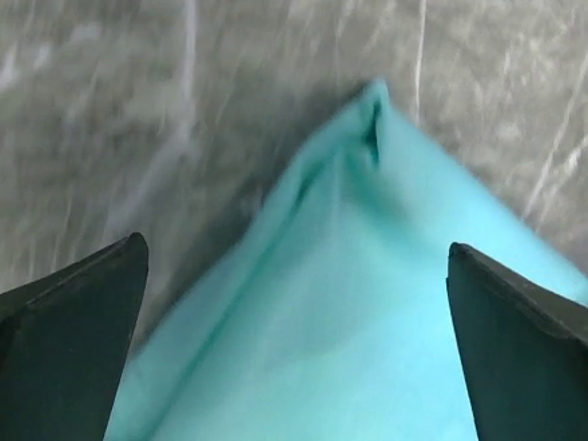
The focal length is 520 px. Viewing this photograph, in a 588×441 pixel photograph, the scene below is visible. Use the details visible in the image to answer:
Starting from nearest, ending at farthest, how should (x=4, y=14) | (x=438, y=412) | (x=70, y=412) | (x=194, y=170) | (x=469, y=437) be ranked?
(x=70, y=412) → (x=4, y=14) → (x=194, y=170) → (x=438, y=412) → (x=469, y=437)

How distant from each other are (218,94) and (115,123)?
37 mm

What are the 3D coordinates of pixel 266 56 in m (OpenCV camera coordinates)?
(-0.010, -0.061, 0.191)

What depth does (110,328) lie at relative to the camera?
127 mm

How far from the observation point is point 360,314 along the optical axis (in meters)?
0.21

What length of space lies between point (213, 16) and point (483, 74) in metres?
0.15

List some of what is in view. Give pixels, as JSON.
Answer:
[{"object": "teal-green t-shirt", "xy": [345, 334]}]

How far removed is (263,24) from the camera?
0.609 feet

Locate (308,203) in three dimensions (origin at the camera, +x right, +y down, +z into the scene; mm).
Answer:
(5, -6, 185)

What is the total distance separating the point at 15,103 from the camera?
15.4 cm

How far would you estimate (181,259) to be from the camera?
0.20 m

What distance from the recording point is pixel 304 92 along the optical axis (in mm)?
205

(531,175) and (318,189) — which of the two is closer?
(318,189)

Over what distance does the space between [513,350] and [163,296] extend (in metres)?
0.14

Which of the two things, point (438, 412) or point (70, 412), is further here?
point (438, 412)

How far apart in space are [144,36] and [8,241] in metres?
0.08

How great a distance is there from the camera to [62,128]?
0.535ft

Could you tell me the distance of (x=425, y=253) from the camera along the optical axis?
21.8 cm
